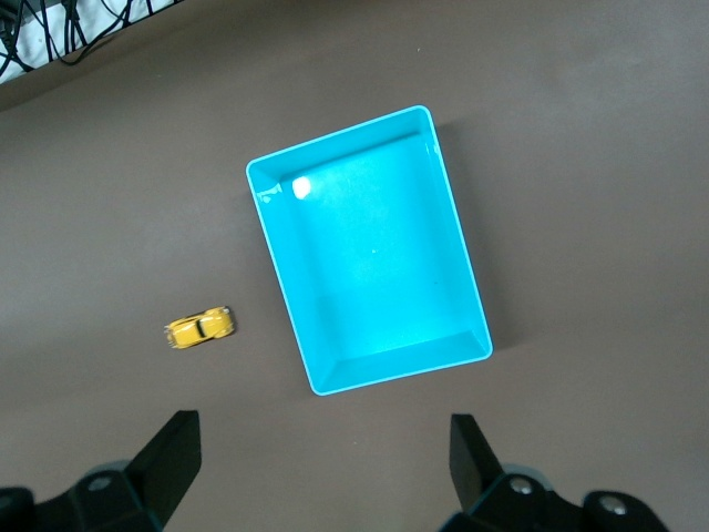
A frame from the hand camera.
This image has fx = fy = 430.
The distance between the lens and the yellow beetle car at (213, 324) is 66 cm.
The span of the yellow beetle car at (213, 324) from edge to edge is 4 cm.
